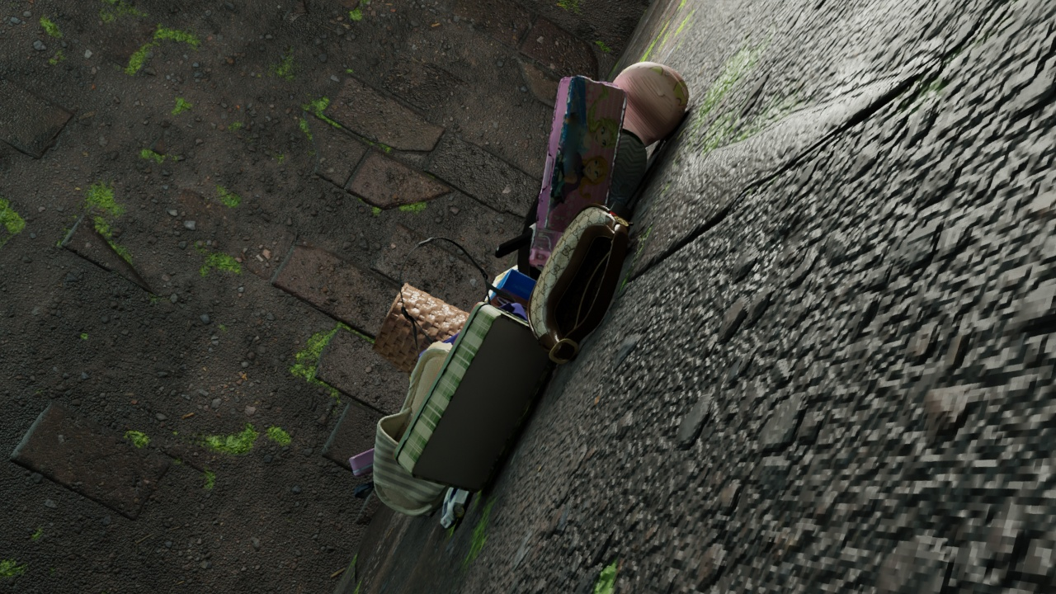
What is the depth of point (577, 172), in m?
0.852
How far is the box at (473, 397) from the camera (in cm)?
85.1
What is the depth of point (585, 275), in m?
0.757
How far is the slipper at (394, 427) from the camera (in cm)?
93.7
